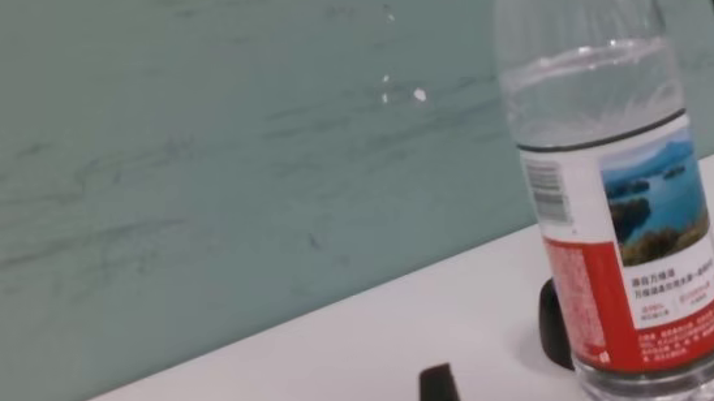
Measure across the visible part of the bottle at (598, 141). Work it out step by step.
Actual size ≈ 5.9 cm
Edges: (521, 159), (688, 122)
Size in the image = √((688 − 521)² + (159 − 122)²) = 171 px
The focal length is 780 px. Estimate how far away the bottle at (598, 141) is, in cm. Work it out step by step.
Distance from the camera = focal length × actual size ÷ size in the image = 780 × 5.9 ÷ 171 = 26.9 cm
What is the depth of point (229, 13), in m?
0.512
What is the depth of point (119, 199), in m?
0.504
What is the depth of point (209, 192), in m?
0.523
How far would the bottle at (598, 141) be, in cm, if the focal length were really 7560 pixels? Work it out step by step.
Distance from the camera = focal length × actual size ÷ size in the image = 7560 × 5.9 ÷ 171 = 260.8 cm
